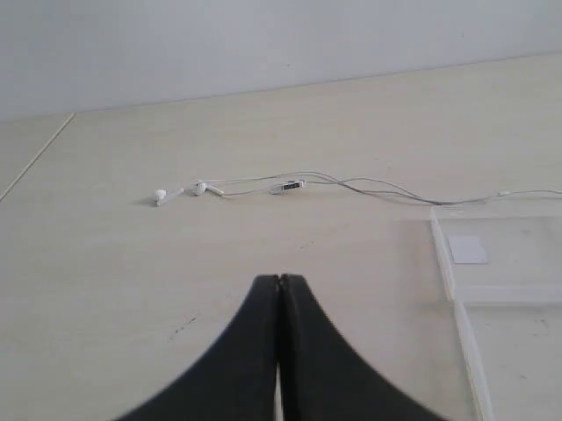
The distance between the lens and point <255, 72> is 656 mm.
In the depth comparison of point <20, 296> and point <365, 175>, the closer one is point <20, 296>.
Out of point <367, 149> and point <241, 99>, closest to the camera is point <367, 149>.
The z-distance from the camera to point <469, 153> is 459 mm.
The estimated depth of point <191, 213> from the camera is 447 mm.
